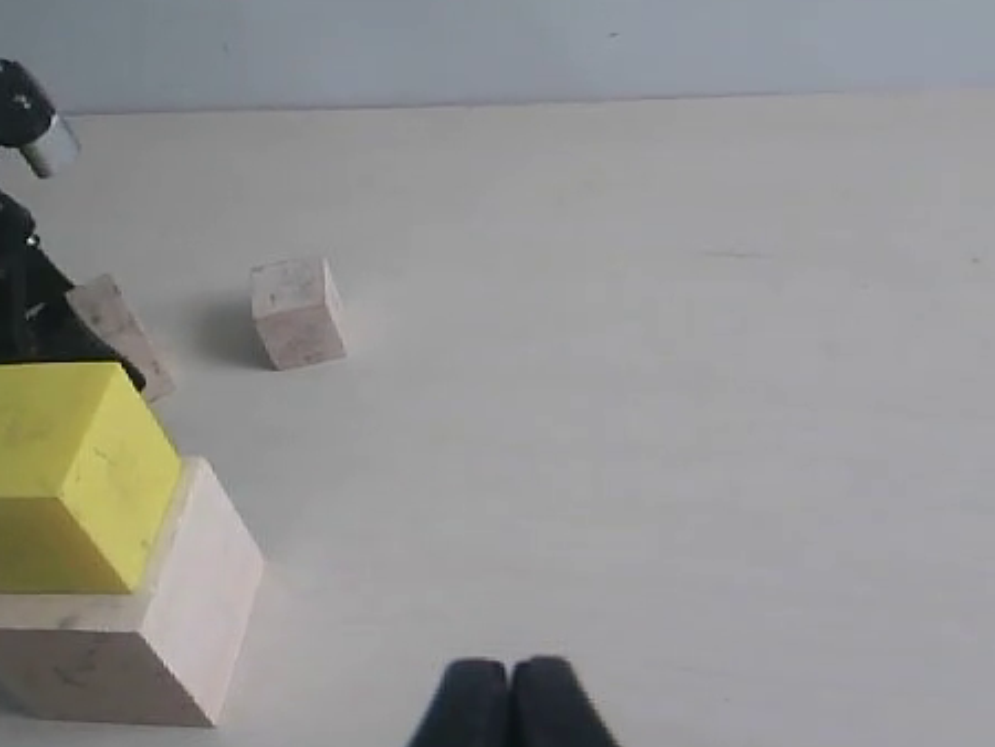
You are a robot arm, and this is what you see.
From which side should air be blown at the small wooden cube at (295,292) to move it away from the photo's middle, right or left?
right
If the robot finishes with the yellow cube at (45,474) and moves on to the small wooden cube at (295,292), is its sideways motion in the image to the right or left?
right
